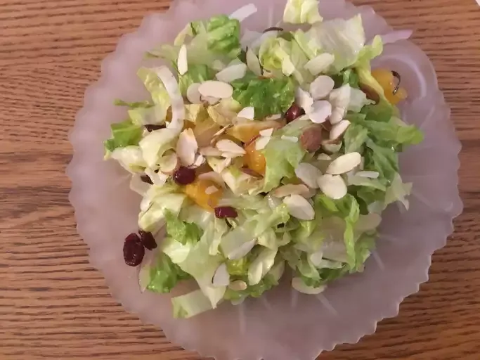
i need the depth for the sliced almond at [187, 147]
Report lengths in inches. around 17.1 inches
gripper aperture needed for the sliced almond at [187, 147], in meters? around 0.010 meters
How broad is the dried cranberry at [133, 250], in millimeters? around 11 millimeters
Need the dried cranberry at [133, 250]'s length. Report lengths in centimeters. around 1.6 centimeters
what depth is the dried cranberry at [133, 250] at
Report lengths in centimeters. around 44.4 centimeters
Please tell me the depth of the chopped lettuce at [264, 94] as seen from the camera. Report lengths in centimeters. around 43.0 centimeters
